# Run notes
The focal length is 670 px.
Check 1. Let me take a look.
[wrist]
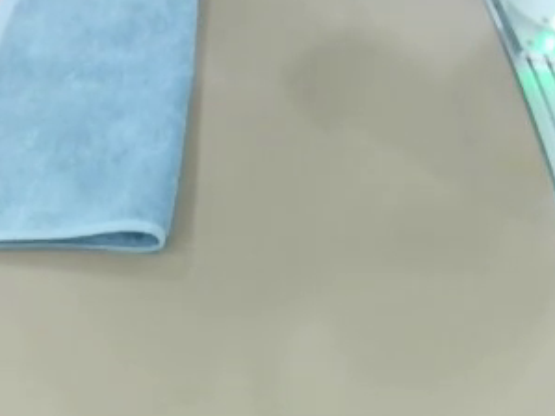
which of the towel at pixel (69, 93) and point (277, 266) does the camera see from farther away the towel at pixel (69, 93)
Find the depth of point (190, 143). 47.6 cm
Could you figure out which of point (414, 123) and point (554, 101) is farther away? point (554, 101)
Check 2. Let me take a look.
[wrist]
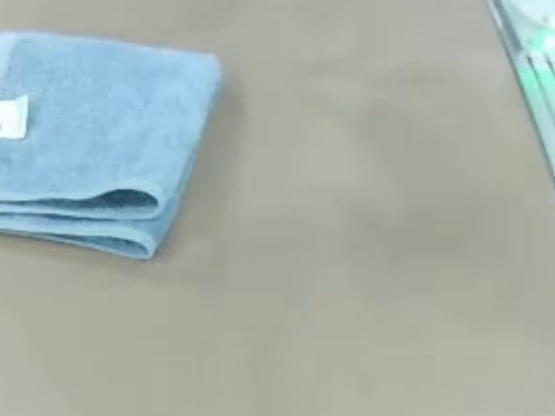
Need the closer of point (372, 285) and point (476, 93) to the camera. point (372, 285)
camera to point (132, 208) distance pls 41.8 cm
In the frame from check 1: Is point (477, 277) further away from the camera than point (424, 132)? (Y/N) N
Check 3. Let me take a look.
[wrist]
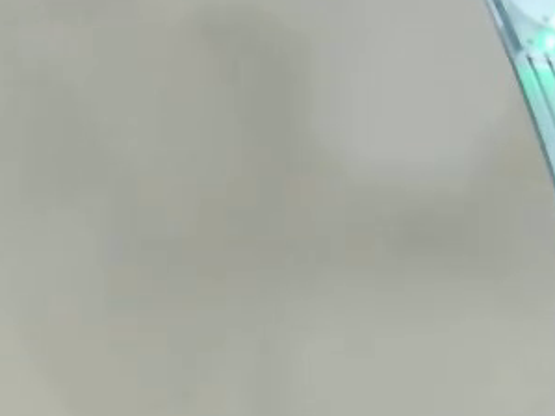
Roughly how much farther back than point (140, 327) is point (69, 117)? 8.9 cm
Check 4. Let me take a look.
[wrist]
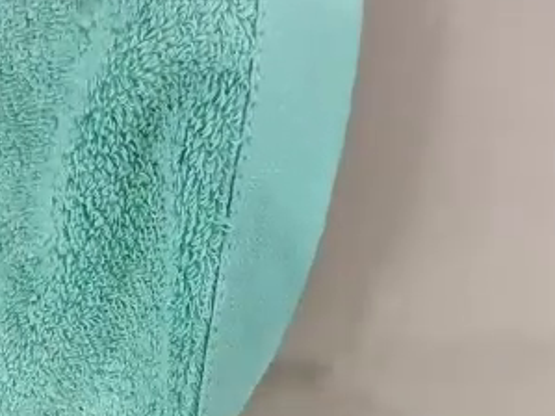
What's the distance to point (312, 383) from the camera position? 17.1 cm
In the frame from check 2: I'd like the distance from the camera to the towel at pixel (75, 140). 45.7 cm
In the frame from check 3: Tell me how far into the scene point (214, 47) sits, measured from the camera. 53.4 cm
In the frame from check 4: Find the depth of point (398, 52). 15.4 cm
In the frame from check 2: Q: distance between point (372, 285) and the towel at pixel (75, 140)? 22.6 cm
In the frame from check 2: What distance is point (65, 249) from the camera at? 41.2 cm
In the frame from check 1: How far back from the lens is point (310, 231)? 44.1 cm
